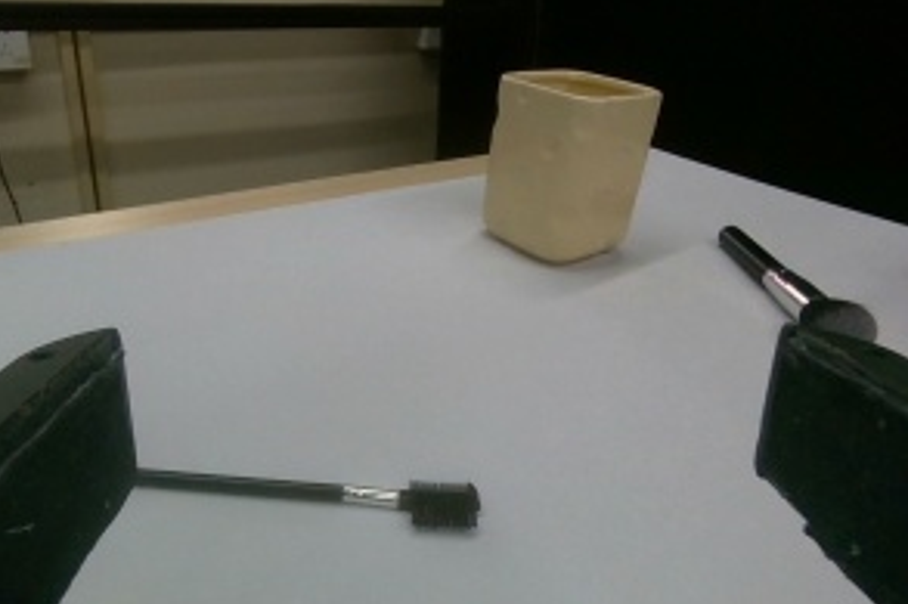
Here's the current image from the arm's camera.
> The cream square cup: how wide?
98 millimetres
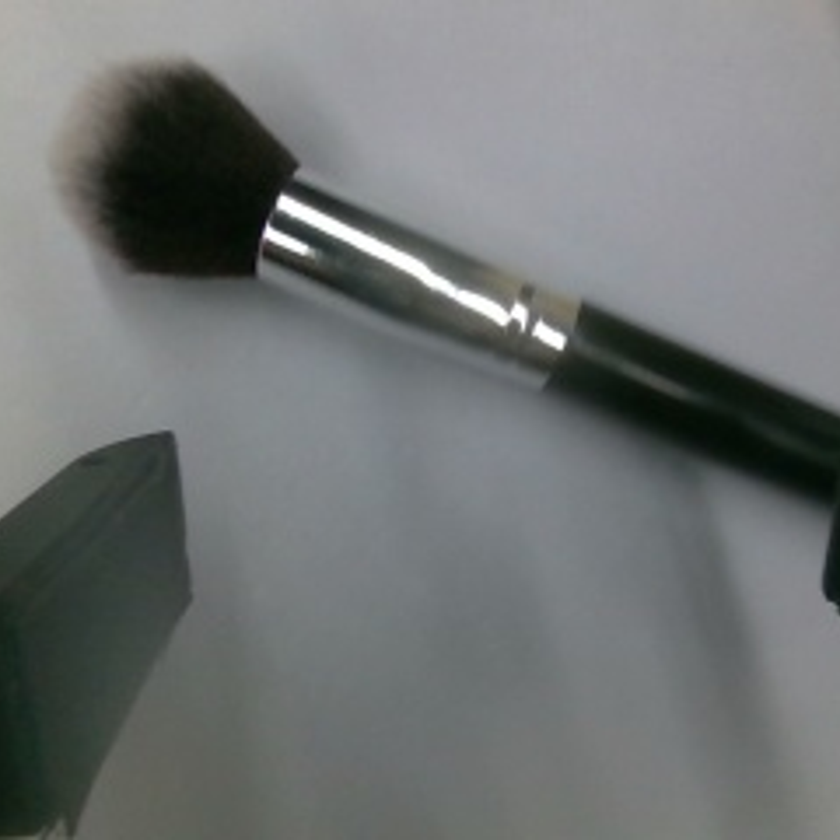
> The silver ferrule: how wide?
14 millimetres
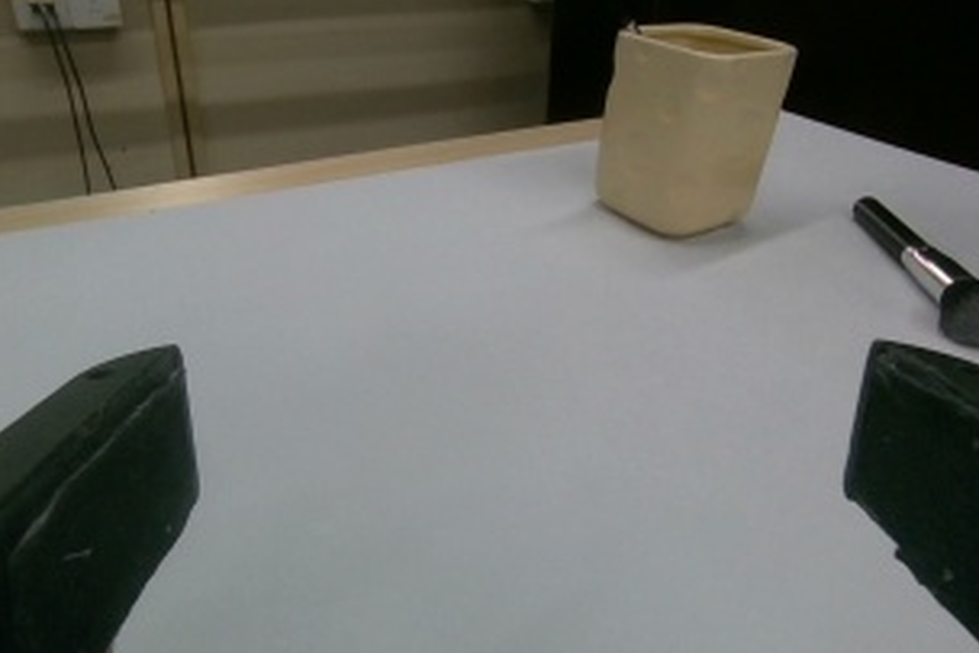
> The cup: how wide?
96 millimetres
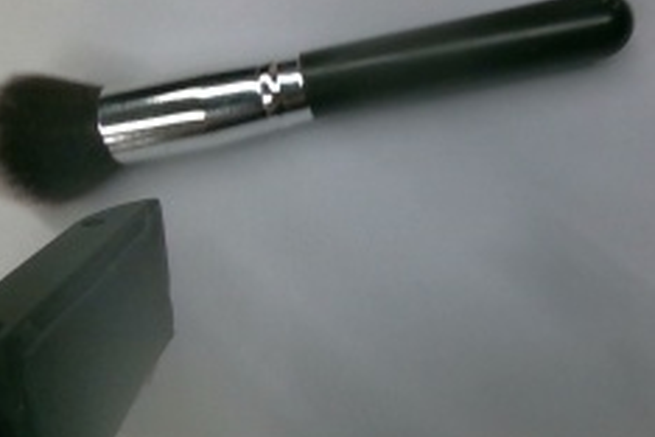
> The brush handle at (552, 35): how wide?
14 millimetres
